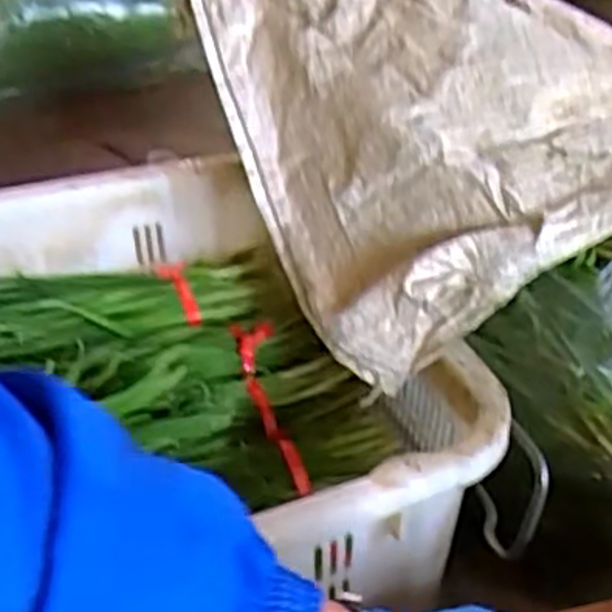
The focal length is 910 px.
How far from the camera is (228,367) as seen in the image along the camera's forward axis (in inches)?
33.10

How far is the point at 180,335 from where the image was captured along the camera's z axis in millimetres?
862

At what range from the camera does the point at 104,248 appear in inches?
36.25

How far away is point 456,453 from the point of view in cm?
60.0

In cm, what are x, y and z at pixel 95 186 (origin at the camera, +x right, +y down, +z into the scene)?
(-19.3, -10.8, 88.6)

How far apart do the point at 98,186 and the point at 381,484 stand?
451 millimetres

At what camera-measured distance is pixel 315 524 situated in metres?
0.568

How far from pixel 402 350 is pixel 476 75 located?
221 mm

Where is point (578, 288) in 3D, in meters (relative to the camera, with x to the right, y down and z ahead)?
(0.189, -0.012, 0.624)

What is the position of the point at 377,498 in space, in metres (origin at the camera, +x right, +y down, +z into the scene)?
(0.045, 0.122, 0.569)

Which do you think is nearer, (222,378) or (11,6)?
(222,378)

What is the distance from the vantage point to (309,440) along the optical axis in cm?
77.2

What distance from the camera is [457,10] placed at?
2.439 feet

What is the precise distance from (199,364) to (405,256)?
24.1 cm

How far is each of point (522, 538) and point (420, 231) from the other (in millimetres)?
237

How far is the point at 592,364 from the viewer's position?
0.635 meters

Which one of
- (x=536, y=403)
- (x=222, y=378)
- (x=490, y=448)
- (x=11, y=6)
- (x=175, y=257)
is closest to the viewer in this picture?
(x=490, y=448)

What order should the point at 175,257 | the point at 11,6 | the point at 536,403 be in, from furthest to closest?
the point at 11,6
the point at 175,257
the point at 536,403

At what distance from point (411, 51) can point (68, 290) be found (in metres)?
0.365

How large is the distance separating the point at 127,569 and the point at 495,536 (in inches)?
17.50

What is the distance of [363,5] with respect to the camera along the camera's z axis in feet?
2.676

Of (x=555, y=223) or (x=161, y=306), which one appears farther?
(x=161, y=306)

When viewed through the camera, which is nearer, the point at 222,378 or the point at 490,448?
the point at 490,448
